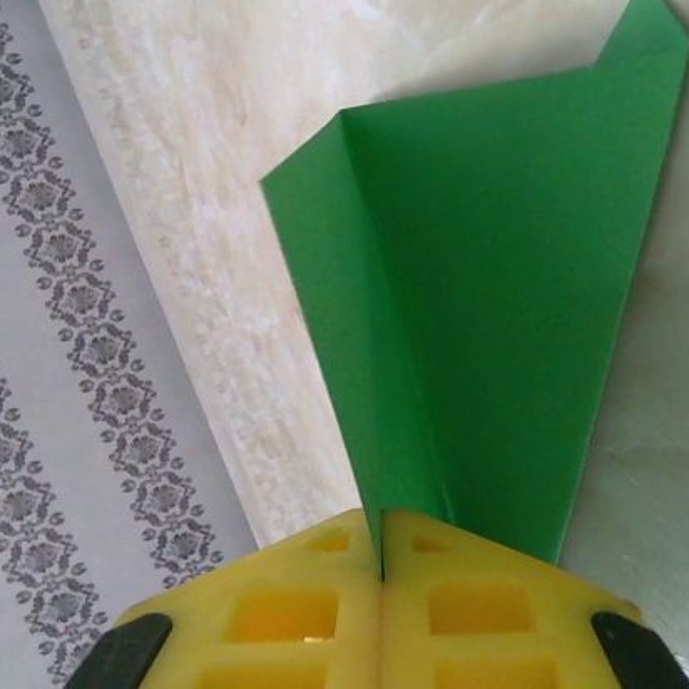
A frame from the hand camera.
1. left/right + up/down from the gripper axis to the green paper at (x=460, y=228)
0.6 in to the right and 1.3 in up
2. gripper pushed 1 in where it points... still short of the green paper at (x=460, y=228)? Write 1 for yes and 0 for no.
1
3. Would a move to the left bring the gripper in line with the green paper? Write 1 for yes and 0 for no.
0
